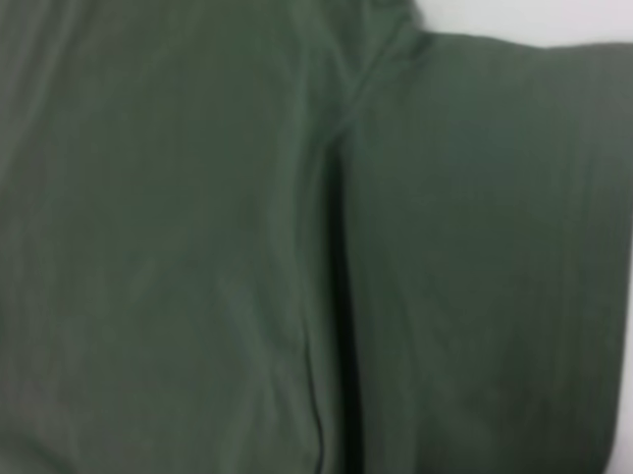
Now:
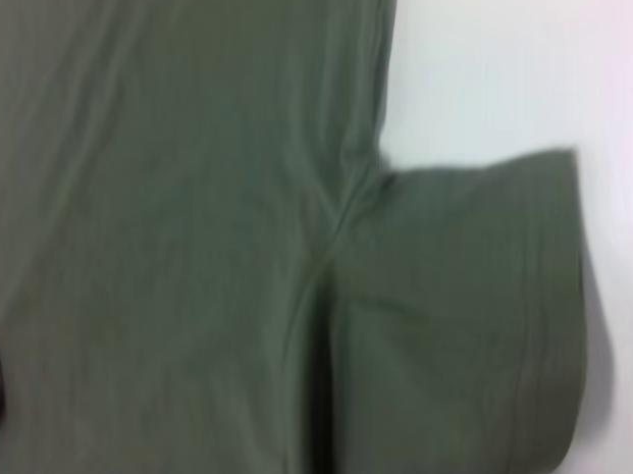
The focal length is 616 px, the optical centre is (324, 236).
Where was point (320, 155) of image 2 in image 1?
[337, 11]
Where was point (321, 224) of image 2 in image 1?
[340, 95]
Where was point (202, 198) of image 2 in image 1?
[198, 76]
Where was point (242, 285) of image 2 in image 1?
[248, 174]
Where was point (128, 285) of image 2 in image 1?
[120, 182]
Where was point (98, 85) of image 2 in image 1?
out of view
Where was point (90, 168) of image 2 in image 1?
[70, 53]
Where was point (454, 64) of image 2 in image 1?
out of view
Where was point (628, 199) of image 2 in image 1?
out of view
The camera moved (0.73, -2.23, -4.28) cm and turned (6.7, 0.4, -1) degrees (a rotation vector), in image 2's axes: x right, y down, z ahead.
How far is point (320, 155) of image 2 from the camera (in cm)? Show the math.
Match in image 1: (337, 11)
Lens distortion: small
With the camera's turn undone = (337, 11) rotated by (-6.7, -0.4, 1) degrees = (335, 90)
Shift in y = 90 - 155 = -65 px
Pixels from centre = 90 - 236 = -146 px
Depth = (focal length · move down - pixels from centre · move ahead) / shift = (616 · (-2.23) - (-146) · (-4.28)) / (-65) = (-1373.68 - 624.88) / (-65) = -1998.56 / (-65) = 30.7 cm
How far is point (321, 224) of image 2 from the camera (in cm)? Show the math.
Match in image 1: (340, 95)
Lens distortion: small
With the camera's turn undone = (340, 95) rotated by (-6.7, -0.4, 1) degrees = (337, 169)
Shift in y = 169 - 224 = -55 px
Pixels from centre = 169 - 236 = -67 px
Depth = (focal length · move down - pixels from centre · move ahead) / shift = (616 · (-2.23) - (-67) · (-4.28)) / (-55) = (-1373.68 - 286.76) / (-55) = -1660.44 / (-55) = 30.2 cm
